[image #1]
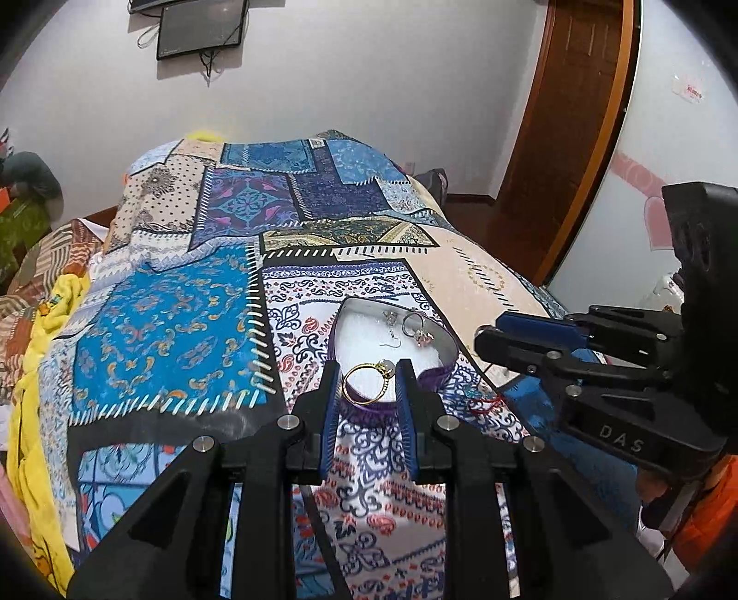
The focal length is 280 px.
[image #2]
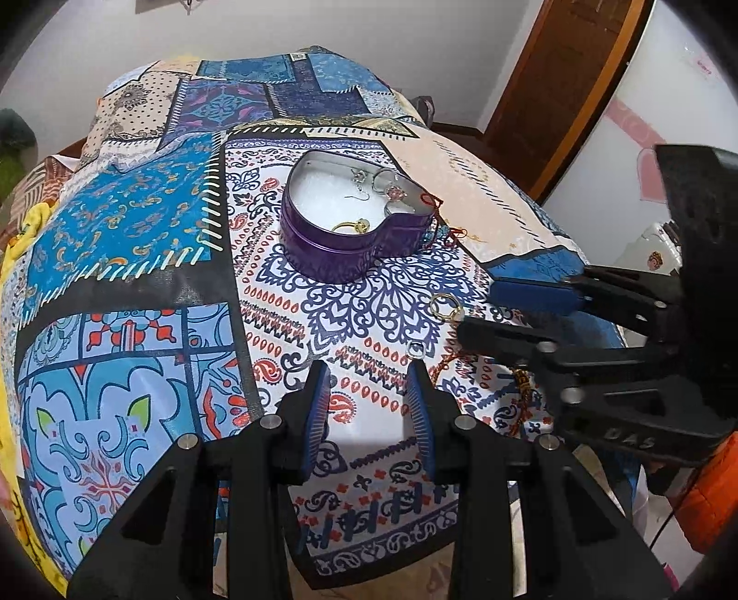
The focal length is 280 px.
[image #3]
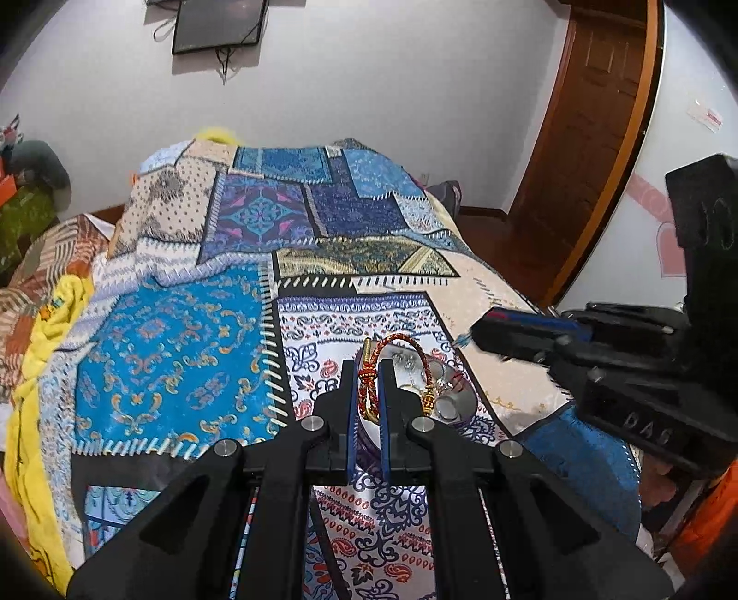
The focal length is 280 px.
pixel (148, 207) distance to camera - 15.4 in
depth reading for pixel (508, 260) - 67.8 in
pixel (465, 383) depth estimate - 8.2 in
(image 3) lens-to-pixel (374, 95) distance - 47.0 in
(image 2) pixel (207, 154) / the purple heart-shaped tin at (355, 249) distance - 8.4 in
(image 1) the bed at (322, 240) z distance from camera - 13.5 in
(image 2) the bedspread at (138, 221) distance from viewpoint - 6.2 in
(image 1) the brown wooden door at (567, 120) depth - 48.9 in
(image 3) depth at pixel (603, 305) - 5.0 in
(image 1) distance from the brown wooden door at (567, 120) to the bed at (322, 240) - 77.1 in
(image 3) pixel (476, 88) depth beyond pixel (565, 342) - 47.1 in
